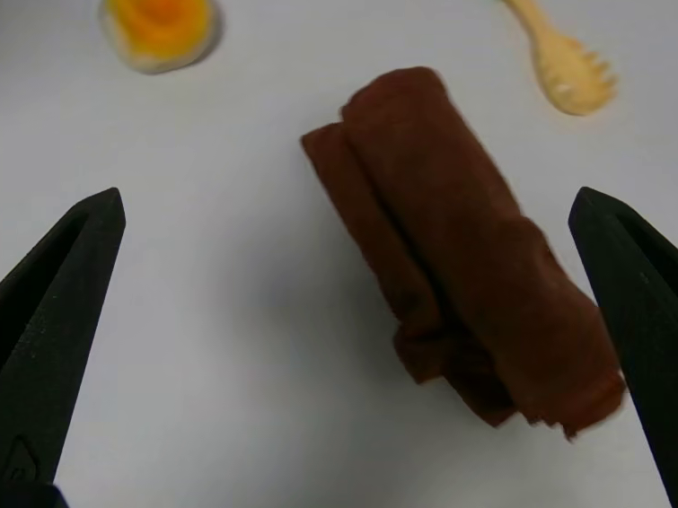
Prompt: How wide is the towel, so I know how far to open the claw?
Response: roughly 3.1 inches

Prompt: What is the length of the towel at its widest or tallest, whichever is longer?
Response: roughly 7.8 inches

